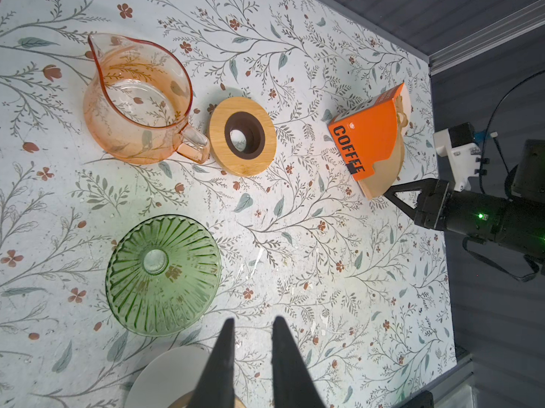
To keep clear of the amber pitcher, which way should the gripper head, right or left, from the camera's view? Answer: right
After spinning the image half a turn, is the orange box at (x=366, y=135) on the left-hand side? Answer: yes
